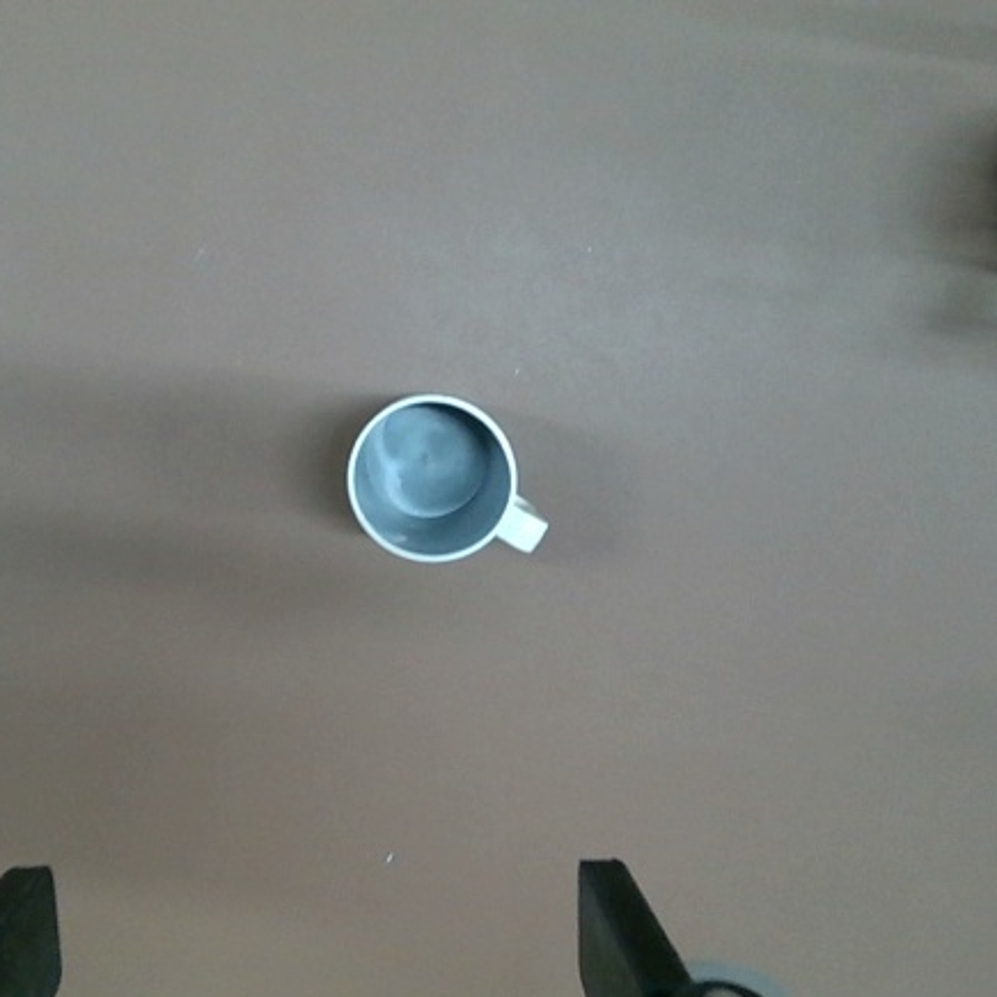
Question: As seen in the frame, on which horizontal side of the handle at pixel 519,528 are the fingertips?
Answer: left

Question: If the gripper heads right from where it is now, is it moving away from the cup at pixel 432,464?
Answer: no

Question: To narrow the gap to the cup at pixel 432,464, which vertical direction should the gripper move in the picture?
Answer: up

